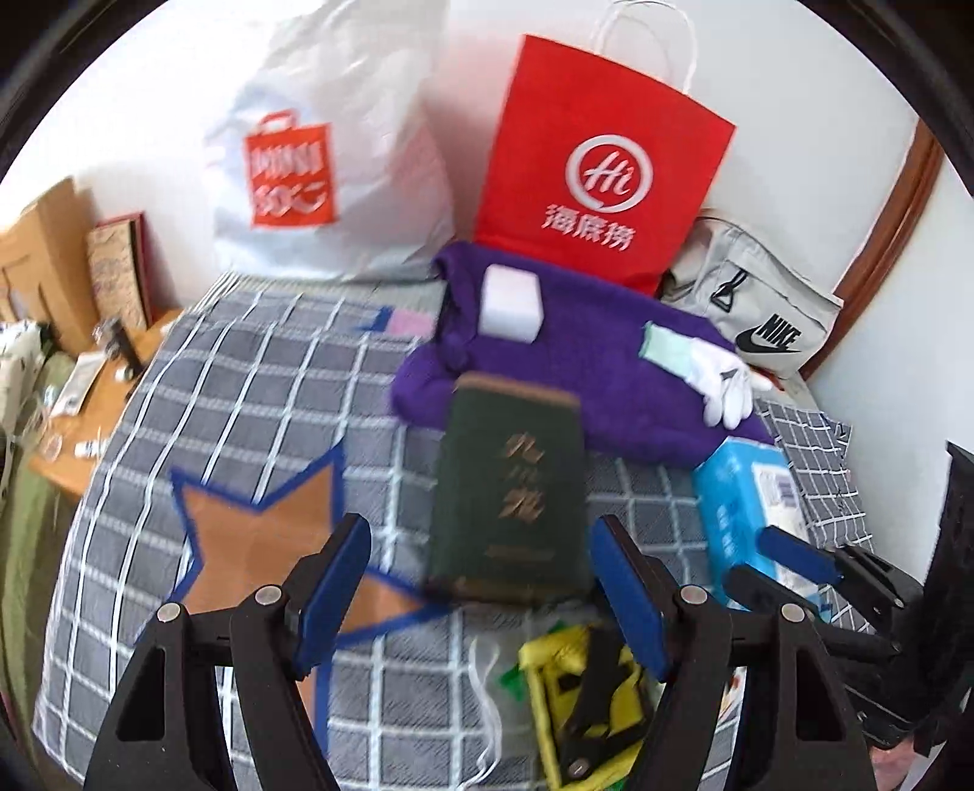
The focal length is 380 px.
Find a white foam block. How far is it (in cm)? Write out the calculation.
Location: (512, 314)
Endpoints: (481, 298), (542, 308)
Size in the image = √((542 − 481)² + (308 − 298)²) = 62 px
Real size ≈ 5.6 cm
Distance from the camera = focal length × real size ÷ size in the image = 380 × 5.6 ÷ 62 = 34.3 cm
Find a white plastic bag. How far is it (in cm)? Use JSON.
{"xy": [326, 174], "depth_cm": 21.9}
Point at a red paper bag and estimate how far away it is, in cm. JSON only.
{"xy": [603, 160], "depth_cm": 27.9}
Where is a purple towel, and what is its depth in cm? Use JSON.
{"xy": [590, 325], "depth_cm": 37.9}
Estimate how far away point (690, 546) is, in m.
0.25
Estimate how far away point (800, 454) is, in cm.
36.8
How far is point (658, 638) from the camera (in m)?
0.06
